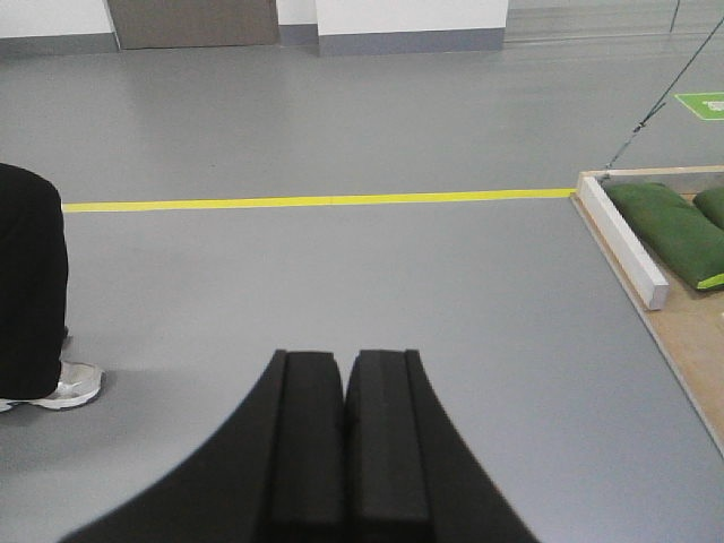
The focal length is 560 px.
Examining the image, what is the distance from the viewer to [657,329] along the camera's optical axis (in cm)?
127.0

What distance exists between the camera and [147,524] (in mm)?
77

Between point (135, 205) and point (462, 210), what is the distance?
106.8 cm

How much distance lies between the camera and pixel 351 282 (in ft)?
4.88

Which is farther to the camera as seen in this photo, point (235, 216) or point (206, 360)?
point (235, 216)

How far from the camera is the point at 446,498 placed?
8.6 centimetres

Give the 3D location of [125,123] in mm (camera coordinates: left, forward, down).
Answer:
(956, 2426, -529)

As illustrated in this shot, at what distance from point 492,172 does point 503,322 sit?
29.13 inches

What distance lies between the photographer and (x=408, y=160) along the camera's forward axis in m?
2.03

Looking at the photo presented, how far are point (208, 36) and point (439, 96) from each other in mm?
1510

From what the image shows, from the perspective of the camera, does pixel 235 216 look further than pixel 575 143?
No

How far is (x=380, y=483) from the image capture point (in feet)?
0.29

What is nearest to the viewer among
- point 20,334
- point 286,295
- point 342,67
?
point 20,334

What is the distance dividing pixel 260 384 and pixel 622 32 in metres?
3.49

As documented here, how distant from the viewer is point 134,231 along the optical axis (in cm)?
174.1

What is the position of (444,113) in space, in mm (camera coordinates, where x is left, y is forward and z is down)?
(-403, 2333, -554)

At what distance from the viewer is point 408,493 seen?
0.09 meters

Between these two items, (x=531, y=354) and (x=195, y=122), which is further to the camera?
(x=195, y=122)

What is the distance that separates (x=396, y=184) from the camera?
74.33 inches

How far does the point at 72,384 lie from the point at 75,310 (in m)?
0.32

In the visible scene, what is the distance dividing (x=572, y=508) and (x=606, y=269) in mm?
697

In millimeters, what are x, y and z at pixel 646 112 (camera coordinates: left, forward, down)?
(-1193, 2247, -535)

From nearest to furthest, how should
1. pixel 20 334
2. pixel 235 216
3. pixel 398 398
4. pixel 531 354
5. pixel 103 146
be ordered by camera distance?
pixel 398 398
pixel 20 334
pixel 531 354
pixel 235 216
pixel 103 146
